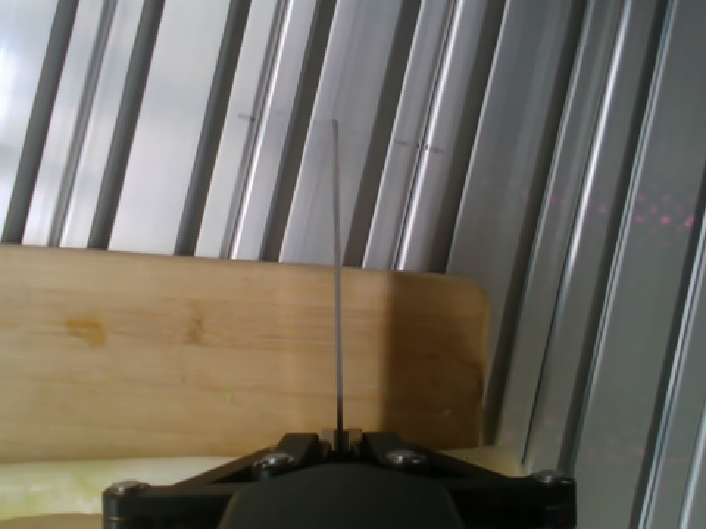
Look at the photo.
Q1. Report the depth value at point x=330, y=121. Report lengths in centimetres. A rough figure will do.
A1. 32 centimetres.

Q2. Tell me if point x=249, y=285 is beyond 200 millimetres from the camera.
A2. yes

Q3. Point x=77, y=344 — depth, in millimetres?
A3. Point x=77, y=344 sits about 297 millimetres away.

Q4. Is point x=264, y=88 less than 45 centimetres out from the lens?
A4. yes

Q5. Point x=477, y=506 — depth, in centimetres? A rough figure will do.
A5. I'd estimate 12 centimetres.

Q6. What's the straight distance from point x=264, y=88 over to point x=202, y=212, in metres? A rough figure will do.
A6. approx 0.07 metres

